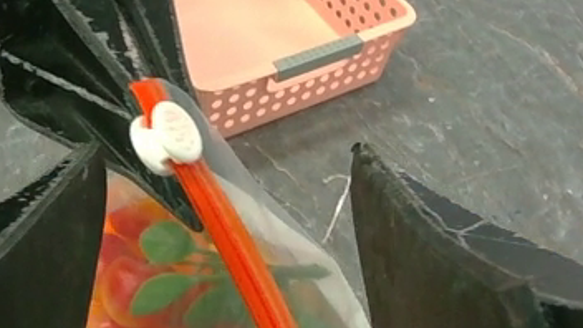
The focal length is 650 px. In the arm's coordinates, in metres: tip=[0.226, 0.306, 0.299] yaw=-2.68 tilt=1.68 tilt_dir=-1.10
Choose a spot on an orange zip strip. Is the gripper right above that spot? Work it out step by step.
Orange zip strip: pixel (252, 275)
Going straight down, the gripper lands at: (221, 184)
Offset right in the image ≈ 0.009 m
Offset up in the image ≈ -0.018 m
Image right, in the arm's axes = (cos(yaw), sin(yaw)) = (cos(-2.68), sin(-2.68)) = (-0.895, -0.445)
Image up, in the arm's axes = (-sin(yaw), cos(yaw)) = (0.445, -0.895)
Move = offset right * image right + offset up * image up = 0.009 * (-0.895, -0.445) + (-0.018) * (0.445, -0.895) = (-0.016, 0.012) m
Target = tip + move = (0.226, 0.306) + (-0.016, 0.012) = (0.210, 0.318) m
Length of the move = sqrt((-0.016)^2 + 0.012^2) = 0.02000 m
Lined up (within 0.02 m)? 0.02000 >= 0.02, so no
